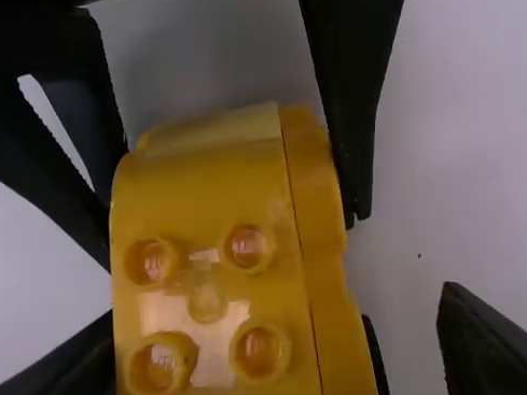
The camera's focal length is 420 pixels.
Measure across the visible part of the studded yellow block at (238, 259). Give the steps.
Actual size ≈ 4.4 cm
Edge pixels: (112, 266), (340, 255)
Size in the image = √((340 − 112)² + (266 − 255)²) = 228 px
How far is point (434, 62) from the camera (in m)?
0.14
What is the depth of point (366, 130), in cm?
9.5
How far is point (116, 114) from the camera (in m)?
0.12
